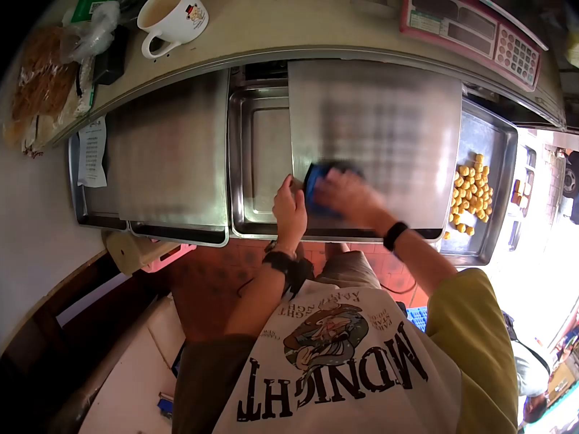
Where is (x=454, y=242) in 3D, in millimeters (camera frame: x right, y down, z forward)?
(636, 96, 686)

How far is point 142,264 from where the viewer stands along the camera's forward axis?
33.93 inches

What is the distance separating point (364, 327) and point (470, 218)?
71.0cm

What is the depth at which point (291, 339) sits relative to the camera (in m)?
0.284

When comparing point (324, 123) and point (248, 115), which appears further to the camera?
point (248, 115)

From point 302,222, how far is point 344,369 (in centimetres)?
30.2

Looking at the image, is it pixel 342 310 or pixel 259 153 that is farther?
pixel 259 153

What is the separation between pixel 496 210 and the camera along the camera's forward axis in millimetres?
605

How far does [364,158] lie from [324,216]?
6.42 inches

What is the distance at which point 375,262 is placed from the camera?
4.326ft

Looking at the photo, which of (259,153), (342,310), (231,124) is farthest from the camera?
(259,153)

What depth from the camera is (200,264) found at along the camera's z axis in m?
1.397

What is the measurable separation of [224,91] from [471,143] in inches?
31.51

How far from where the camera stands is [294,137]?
46.2 cm

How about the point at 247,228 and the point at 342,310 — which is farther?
the point at 247,228

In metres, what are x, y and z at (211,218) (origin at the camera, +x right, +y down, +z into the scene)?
(-0.193, 0.004, 0.528)

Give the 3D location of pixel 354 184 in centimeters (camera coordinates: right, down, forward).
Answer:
(14.1, -7.1, 46.7)

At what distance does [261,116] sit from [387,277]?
1227 millimetres

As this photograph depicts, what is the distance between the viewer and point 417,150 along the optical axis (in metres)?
0.422

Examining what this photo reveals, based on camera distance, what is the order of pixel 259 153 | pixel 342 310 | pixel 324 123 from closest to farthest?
pixel 342 310, pixel 324 123, pixel 259 153

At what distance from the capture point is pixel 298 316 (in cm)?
34.5

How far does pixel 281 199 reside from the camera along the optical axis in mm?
490

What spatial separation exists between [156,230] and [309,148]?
54.6 centimetres
